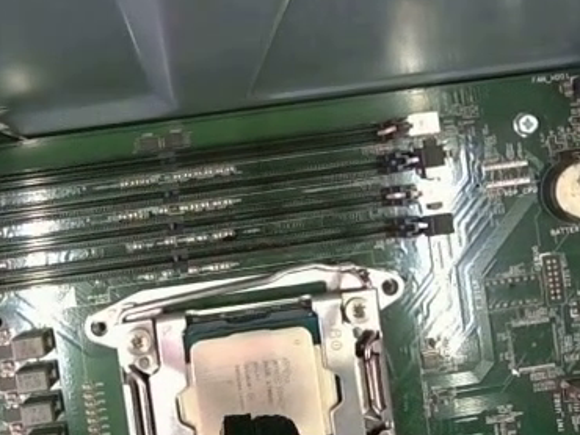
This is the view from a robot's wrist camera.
<question>So how far away from us is the cpu cover at (369, 374) in this picture?
A) 20.1 cm B) 12.0 cm C) 55.8 cm D) 33.5 cm</question>
<answer>A)</answer>
<question>Where along the depth axis is the spot at (50, 155), counting from the camera?
A) 18.9 cm B) 11.9 cm</question>
<answer>A)</answer>
<question>distance from the cpu cover at (369, 374) to the spot at (257, 409)?
A) 2.4 cm B) 3.7 cm</question>
<answer>B)</answer>
<question>Tell me the distance from the camera to the spot at (257, 409).
A) 19.3 cm B) 10.4 cm C) 67.5 cm D) 36.1 cm</question>
<answer>A)</answer>
